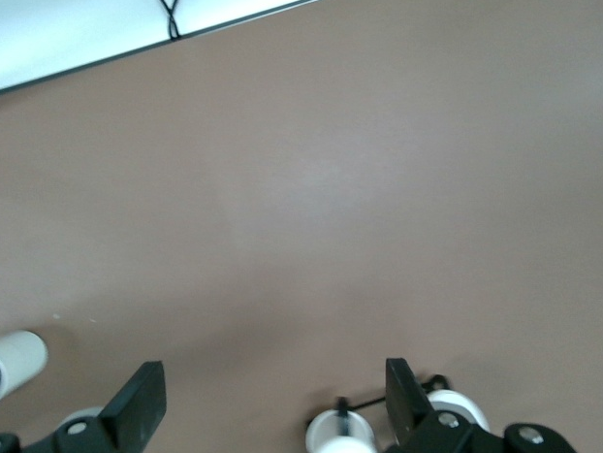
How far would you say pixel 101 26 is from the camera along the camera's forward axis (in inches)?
23.62

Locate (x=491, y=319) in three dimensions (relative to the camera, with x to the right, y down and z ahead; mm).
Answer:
(325, 160, 639)

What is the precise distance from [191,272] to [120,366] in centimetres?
19.7

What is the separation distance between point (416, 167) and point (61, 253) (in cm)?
60.3

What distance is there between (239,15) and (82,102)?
29.2 cm

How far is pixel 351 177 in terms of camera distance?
625 mm

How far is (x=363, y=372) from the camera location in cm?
63.2

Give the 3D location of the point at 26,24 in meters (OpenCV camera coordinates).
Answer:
(-0.437, -0.321, 0.594)

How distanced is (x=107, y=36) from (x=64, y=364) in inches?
21.29

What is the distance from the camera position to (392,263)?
2.069ft

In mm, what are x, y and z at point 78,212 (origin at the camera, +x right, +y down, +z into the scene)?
(-365, -22, 608)

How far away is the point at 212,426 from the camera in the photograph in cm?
62.4

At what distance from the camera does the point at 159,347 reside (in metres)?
0.62

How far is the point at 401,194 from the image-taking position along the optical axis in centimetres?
62.9

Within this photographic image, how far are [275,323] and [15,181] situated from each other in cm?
48.4

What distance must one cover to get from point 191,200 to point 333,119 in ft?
0.88

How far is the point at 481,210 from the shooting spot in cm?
63.4

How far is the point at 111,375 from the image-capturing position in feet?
2.02
